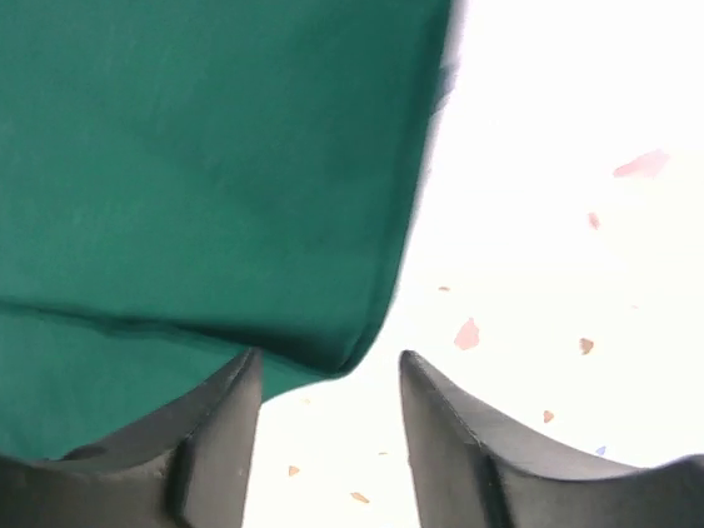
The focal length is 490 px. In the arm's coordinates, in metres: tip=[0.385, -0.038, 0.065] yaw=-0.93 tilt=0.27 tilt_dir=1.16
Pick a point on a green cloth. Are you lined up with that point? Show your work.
Green cloth: pixel (169, 179)
Spot straight below the gripper: (349, 265)
Offset right in the image: about -0.067 m
Offset up in the image: about 0.032 m
Image right, in the arm's axes = (cos(yaw), sin(yaw)) = (cos(-0.93), sin(-0.93)) = (0.598, -0.802)
Image up, in the arm's axes = (-sin(yaw), cos(yaw)) = (0.802, 0.598)
Move = offset right * image right + offset up * image up = -0.067 * (0.598, -0.802) + 0.032 * (0.802, 0.598) = (-0.014, 0.073) m
New position = tip + move = (0.385, -0.038) + (-0.014, 0.073) = (0.371, 0.035) m
Length of the move = sqrt((-0.014)^2 + 0.073^2) = 0.074 m
Lined up (within 0.02 m)? 0.074 >= 0.02, so no
